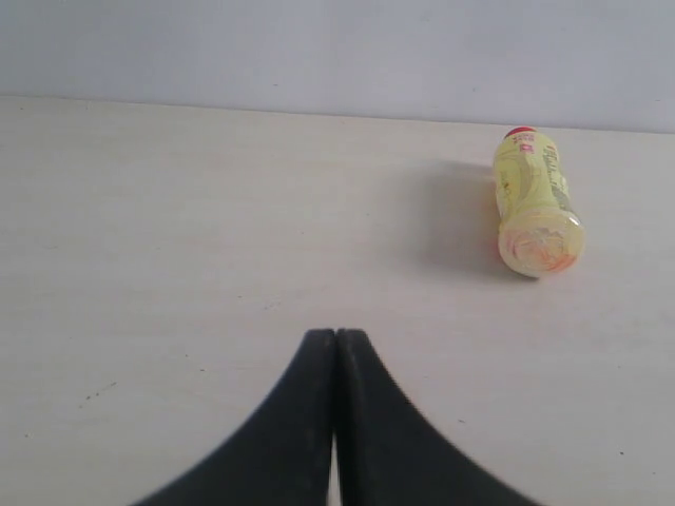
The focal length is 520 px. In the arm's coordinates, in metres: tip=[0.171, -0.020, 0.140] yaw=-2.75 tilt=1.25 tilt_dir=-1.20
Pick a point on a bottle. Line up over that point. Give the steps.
Bottle: at (535, 201)
Where the gripper would land: below the picture
Offset right in the picture ~ 0.156 m
Offset up in the picture ~ 0.244 m
Picture right, in the arm's axes = (cos(yaw), sin(yaw)) = (cos(-2.75), sin(-2.75)) = (-0.924, -0.382)
Picture up, in the arm's axes = (-sin(yaw), cos(yaw)) = (0.382, -0.924)
Move = offset right * picture right + offset up * picture up = 0.156 * (-0.924, -0.382) + 0.244 * (0.382, -0.924) = (-0.051, -0.285) m
Goal = tip + move = (0.171, -0.020) + (-0.051, -0.285) = (0.120, -0.305) m
Length of the move = sqrt((-0.051)**2 + (-0.285)**2) = 0.290 m
Lined up already (within 0.02 m)? 0.290 >= 0.02, so no
